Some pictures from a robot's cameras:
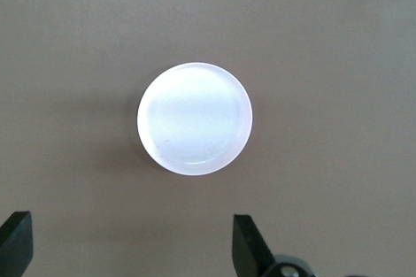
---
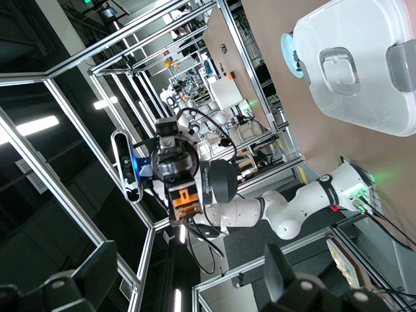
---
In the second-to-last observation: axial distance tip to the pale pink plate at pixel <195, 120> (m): 0.40
